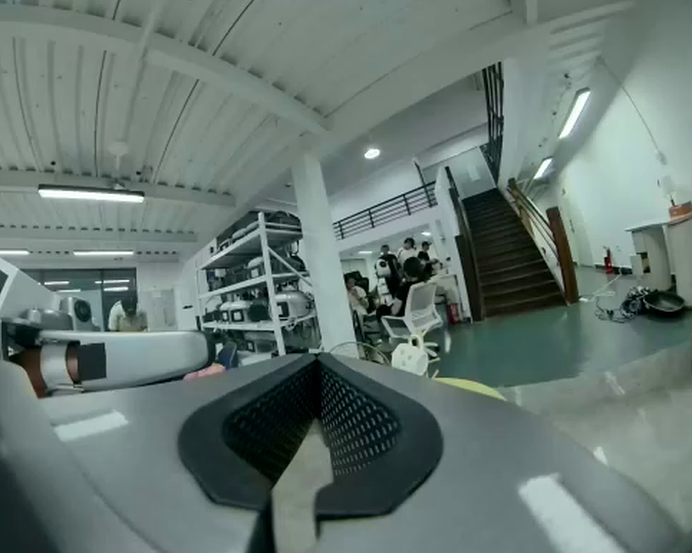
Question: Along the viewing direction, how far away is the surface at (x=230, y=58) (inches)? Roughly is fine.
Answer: 35 inches

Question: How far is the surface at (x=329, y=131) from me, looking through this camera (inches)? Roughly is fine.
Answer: 68 inches

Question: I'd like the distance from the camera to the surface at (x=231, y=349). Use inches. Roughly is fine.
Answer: 84 inches

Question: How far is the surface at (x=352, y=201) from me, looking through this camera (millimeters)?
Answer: 7907 millimeters

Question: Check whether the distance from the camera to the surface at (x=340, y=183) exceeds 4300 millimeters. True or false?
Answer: true

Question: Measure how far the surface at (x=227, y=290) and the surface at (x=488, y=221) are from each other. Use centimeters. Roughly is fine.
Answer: 507 centimeters

